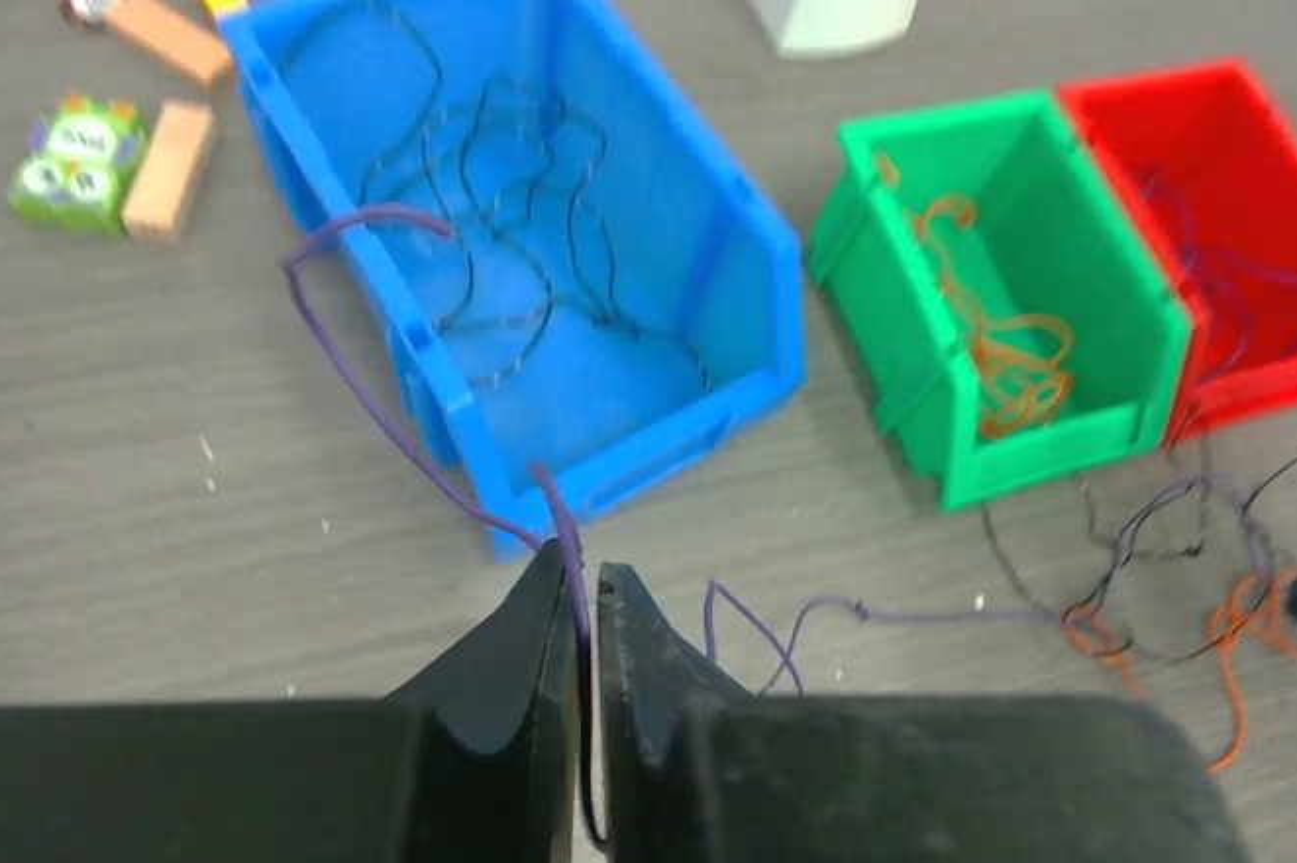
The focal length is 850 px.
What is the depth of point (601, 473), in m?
0.344
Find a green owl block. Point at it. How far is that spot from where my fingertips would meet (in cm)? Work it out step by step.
Where the fingertips would meet: at (586, 578), depth ~ 14.9 cm
Green owl block: at (75, 175), depth ~ 41.2 cm
Forward = object depth - fingertip depth = 41.2 - 14.9 = 26.3 cm
Right of the fingertips ~ -25.6 cm
Down from the fingertips ~ -16.4 cm
Total distance = sqrt(forward**2 + right**2 + down**2) = sqrt(26.3**2 + (-25.6)**2 + (-16.4)**2) = 40.2 cm
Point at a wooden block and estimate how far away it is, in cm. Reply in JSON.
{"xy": [185, 132], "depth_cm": 43.3}
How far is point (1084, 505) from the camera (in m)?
0.425
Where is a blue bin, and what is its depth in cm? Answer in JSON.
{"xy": [595, 344], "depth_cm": 42.4}
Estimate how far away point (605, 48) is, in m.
0.363
